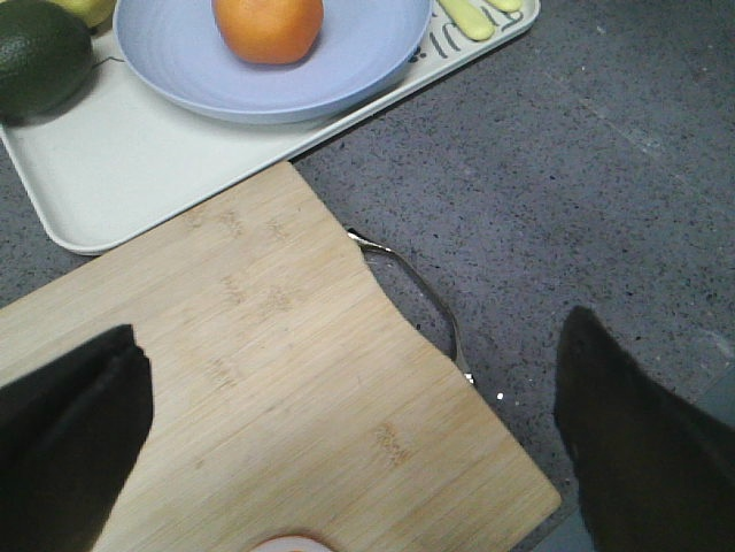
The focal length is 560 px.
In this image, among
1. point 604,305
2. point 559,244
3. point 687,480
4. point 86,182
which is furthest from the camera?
point 86,182

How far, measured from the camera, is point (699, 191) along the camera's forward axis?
1.133 ft

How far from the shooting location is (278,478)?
0.830ft

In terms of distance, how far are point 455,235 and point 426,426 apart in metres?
0.12

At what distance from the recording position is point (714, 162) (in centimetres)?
35.6

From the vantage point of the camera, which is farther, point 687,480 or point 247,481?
point 247,481

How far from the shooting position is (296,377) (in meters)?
0.28

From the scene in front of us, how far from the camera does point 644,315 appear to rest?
0.30 metres

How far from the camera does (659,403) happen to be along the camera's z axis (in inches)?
2.96

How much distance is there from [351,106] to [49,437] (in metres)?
0.34

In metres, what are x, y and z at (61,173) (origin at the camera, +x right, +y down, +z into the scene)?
(-0.197, -0.050, 0.365)

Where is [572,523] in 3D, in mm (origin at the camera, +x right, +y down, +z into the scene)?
(90, 121, 251)

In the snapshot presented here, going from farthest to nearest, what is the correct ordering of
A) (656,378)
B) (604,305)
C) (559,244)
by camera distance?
(559,244), (604,305), (656,378)

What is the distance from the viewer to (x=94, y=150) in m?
0.37

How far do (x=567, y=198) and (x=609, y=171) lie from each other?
35mm

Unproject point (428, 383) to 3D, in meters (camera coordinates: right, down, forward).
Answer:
(0.029, 0.065, 0.274)

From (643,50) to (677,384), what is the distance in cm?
25.1

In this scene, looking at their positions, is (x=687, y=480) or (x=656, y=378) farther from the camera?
(x=656, y=378)

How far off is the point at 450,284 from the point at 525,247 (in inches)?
2.00

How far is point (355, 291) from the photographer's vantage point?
0.30 metres

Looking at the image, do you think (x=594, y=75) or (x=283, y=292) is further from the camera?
(x=594, y=75)

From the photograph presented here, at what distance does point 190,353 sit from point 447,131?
0.21 meters

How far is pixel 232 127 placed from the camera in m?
0.38
